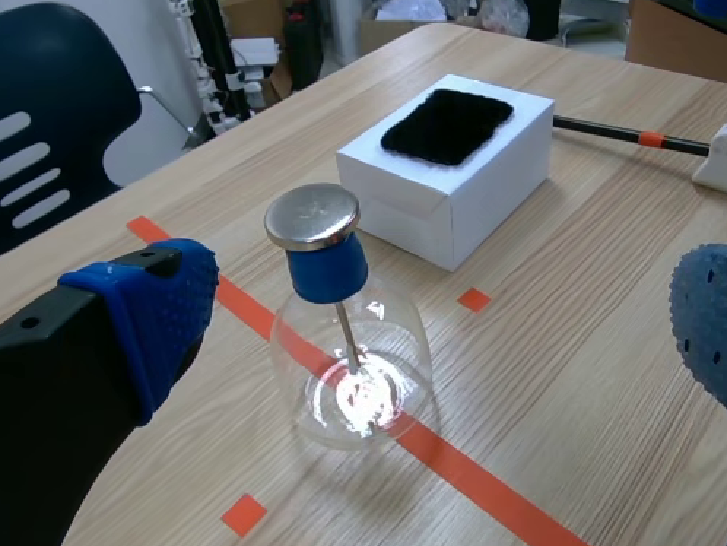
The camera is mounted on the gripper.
1. distance from camera to the small white holder at pixel x=723, y=164?
0.458 m.
2. How far back from the flask at pixel x=351, y=375 is the spot at x=583, y=286 along the optical axis?
0.115 m.
3. The rod at pixel x=618, y=133 and the spot at x=467, y=152: which of them is farther from the lens?
The rod at pixel x=618, y=133.
4. Depth to the spot at x=410, y=429, please.
0.357 m.
5. Please tell me the depth of the spot at x=602, y=489 as seen from the camera.
0.312 m.
6. Pick the farther one: the spot at x=137, y=501 or the spot at x=603, y=29.
The spot at x=603, y=29.
